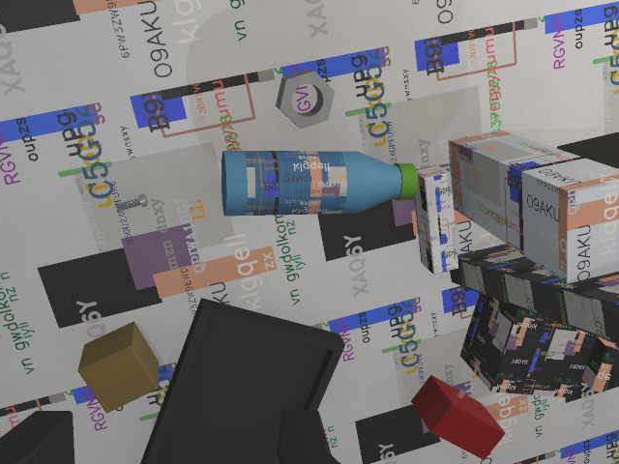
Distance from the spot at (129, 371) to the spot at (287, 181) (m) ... 0.19
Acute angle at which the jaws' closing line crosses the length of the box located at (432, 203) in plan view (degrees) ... 80
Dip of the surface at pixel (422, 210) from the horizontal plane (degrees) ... 90
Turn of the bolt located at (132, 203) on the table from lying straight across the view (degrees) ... 14
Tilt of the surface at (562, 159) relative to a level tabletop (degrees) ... 90
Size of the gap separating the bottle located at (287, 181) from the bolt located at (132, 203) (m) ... 0.06
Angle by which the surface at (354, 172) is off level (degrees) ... 32
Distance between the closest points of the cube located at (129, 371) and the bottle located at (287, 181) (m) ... 0.12
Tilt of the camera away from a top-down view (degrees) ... 22
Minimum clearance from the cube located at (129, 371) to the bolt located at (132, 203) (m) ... 0.10
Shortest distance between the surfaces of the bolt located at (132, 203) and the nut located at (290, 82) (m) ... 0.12
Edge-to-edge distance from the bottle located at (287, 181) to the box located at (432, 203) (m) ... 0.01
